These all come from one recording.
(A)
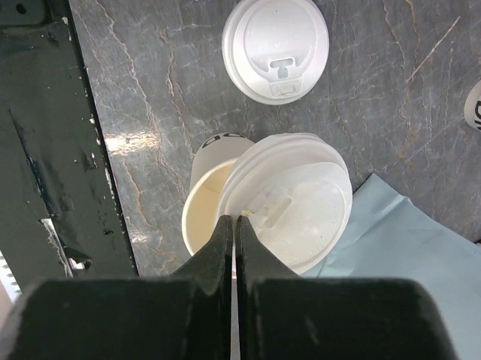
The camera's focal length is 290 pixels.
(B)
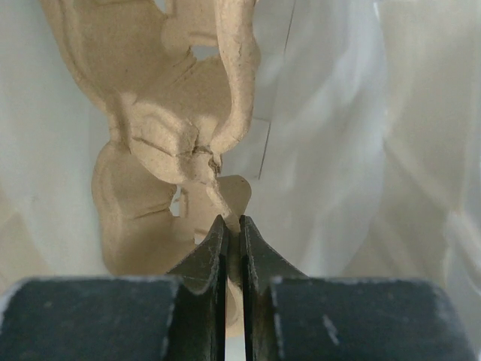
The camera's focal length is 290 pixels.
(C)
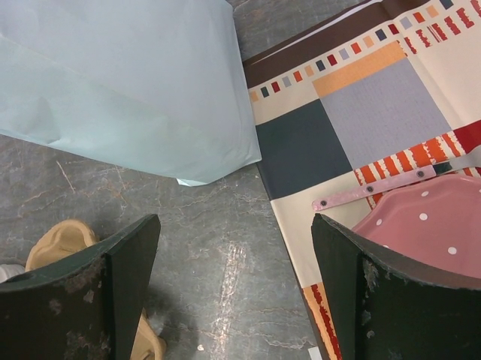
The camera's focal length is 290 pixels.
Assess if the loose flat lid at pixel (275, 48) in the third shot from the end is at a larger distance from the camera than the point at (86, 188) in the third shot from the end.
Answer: No.
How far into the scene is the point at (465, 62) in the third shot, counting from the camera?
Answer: Approximately 28.8 centimeters.
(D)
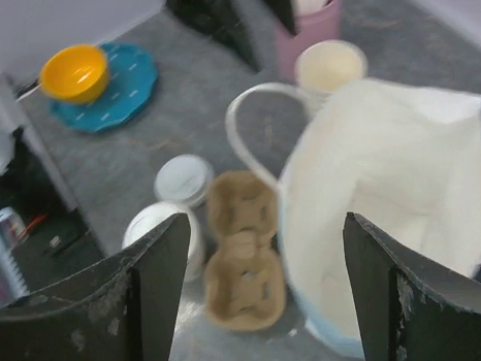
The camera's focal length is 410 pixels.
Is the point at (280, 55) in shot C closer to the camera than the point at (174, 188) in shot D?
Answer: Yes.
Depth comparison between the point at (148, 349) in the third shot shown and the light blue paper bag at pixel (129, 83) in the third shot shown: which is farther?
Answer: The point at (148, 349) in the third shot shown.
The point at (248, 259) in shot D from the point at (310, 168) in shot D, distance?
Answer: Approximately 21.9 centimeters.
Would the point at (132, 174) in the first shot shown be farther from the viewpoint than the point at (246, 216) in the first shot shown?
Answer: Yes.
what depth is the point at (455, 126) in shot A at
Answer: Approximately 31.8 centimeters.
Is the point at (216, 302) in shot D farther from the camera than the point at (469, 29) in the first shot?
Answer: Yes.
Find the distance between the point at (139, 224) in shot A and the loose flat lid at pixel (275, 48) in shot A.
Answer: Approximately 20.9 centimeters.
